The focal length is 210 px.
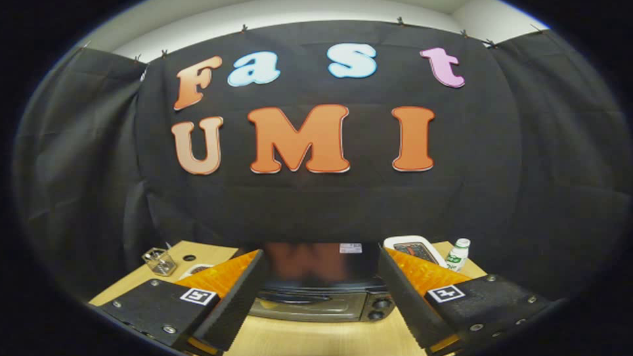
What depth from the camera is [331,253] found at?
49.6 centimetres

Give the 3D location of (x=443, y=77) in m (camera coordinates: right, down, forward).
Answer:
(0.529, -0.490, 0.690)

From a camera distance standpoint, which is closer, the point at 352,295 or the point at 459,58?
the point at 352,295

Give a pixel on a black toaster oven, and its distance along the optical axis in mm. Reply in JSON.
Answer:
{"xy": [318, 292], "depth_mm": 335}

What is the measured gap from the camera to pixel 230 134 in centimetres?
82.8

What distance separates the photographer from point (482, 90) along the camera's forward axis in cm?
66.0

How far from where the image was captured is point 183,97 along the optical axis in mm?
826

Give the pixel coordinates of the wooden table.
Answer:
(318, 345)

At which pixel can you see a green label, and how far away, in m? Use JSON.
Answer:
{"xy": [458, 254], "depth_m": 0.442}

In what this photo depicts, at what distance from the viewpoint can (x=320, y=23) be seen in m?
0.70

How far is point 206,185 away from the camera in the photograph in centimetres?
88.9

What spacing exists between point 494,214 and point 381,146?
2.204 ft

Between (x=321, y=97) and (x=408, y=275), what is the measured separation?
778 millimetres

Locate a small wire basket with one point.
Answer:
[159, 260]

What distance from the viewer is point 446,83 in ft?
2.27

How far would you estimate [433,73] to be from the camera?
689mm

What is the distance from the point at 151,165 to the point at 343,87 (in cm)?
104.4

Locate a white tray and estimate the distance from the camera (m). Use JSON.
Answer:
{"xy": [414, 248], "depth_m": 0.546}

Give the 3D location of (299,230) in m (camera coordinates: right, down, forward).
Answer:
(-0.070, 0.250, 0.861)

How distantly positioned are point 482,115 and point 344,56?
2.140 ft

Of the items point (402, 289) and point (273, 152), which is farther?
point (273, 152)

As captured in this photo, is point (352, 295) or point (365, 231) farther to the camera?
point (365, 231)
